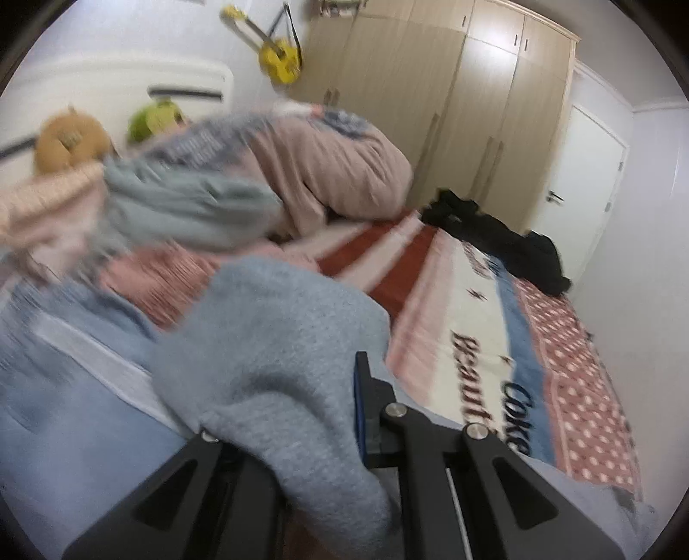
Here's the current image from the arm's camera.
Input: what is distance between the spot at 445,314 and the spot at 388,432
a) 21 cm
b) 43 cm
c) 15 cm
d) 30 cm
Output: b
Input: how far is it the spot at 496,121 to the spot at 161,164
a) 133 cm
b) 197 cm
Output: b
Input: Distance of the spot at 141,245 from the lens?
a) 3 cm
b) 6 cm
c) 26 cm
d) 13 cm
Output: c
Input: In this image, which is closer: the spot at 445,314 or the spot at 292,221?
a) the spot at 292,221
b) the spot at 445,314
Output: b
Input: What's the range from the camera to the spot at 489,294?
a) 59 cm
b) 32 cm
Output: a
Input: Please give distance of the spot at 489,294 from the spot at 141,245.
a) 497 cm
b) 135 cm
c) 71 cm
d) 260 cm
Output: c
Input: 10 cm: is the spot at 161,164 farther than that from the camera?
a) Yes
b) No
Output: a
